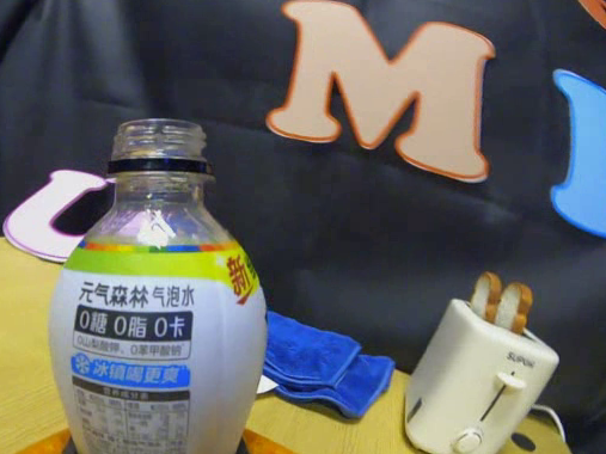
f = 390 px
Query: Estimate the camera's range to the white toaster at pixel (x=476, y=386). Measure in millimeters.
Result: 339 millimetres
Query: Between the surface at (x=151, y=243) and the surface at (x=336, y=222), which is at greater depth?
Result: The surface at (x=336, y=222)
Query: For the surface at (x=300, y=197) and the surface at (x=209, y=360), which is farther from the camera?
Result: The surface at (x=300, y=197)
